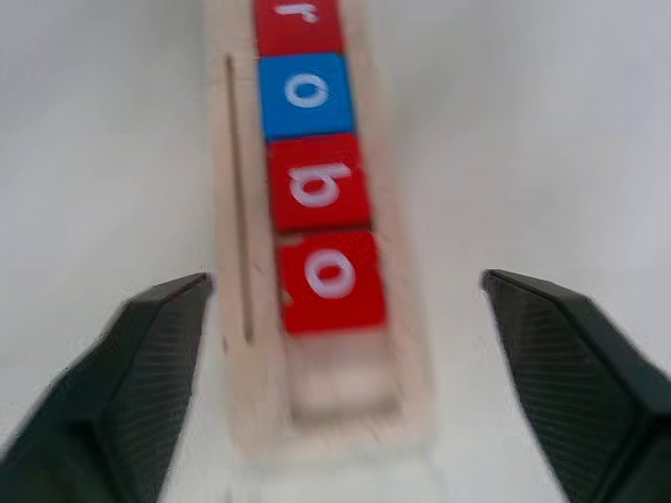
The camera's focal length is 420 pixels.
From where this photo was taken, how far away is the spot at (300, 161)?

0.130m

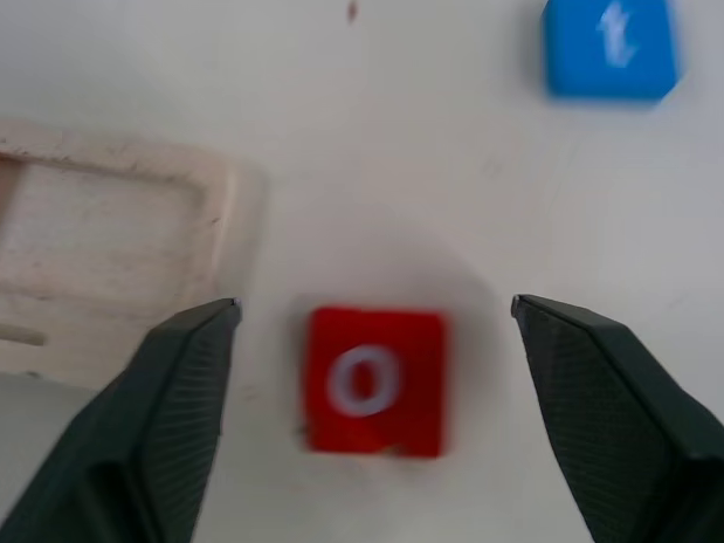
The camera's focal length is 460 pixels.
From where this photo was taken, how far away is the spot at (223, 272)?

0.130m

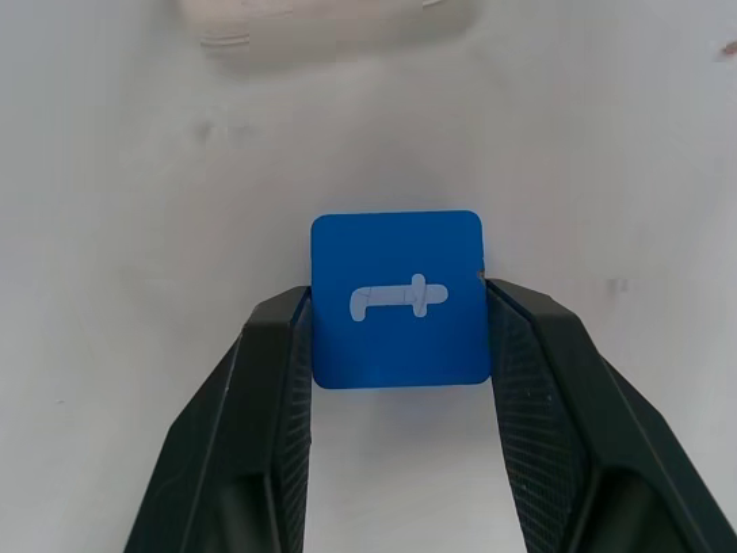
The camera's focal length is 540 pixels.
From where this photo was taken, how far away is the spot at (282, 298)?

0.089m

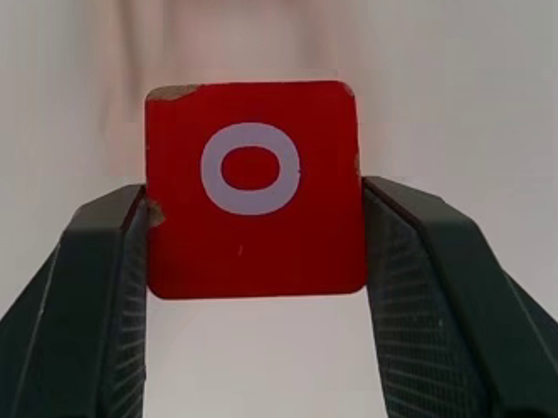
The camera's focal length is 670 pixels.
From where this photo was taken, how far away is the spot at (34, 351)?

0.063m

